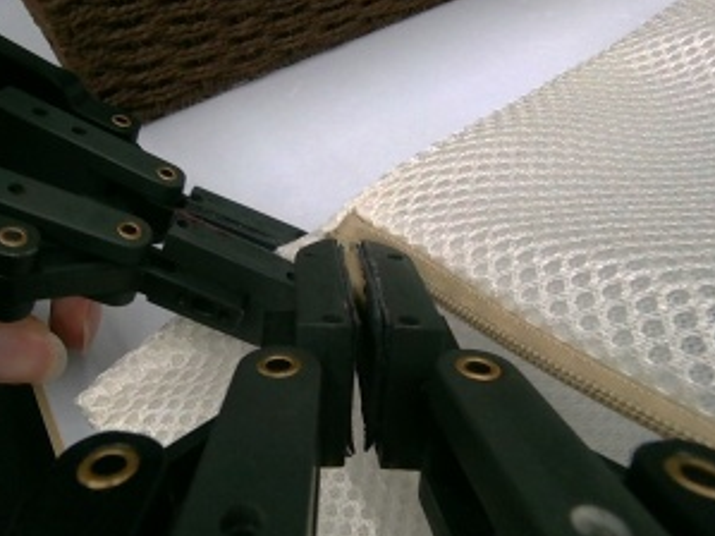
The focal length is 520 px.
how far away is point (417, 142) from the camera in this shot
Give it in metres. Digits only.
0.237
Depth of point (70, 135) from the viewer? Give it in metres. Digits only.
0.127
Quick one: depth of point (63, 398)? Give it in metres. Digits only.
0.165
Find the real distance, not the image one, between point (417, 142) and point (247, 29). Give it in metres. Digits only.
0.103
